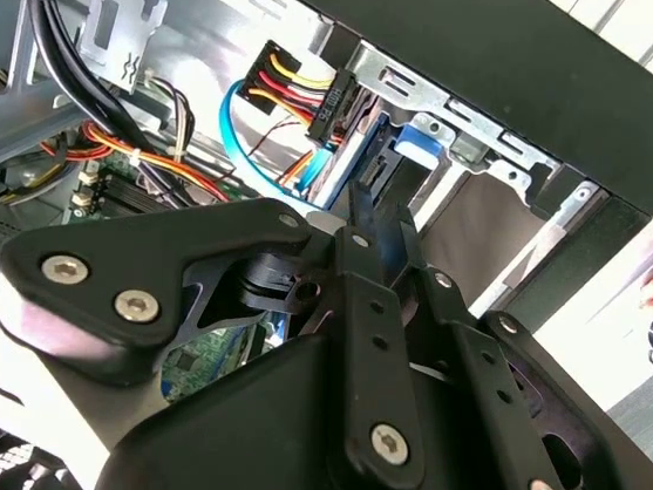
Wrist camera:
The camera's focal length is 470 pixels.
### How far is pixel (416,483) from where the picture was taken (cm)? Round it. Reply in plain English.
Pixel (416,483) sits 6 centimeters from the camera.

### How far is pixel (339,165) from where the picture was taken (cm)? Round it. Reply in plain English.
Pixel (339,165) sits 19 centimeters from the camera.

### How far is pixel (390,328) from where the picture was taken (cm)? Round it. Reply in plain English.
Pixel (390,328) sits 9 centimeters from the camera.

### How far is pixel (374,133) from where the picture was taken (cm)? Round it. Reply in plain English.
Pixel (374,133) sits 18 centimeters from the camera.

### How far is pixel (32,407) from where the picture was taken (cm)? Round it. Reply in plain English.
Pixel (32,407) sits 7 centimeters from the camera.

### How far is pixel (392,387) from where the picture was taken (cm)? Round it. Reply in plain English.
Pixel (392,387) sits 7 centimeters from the camera.

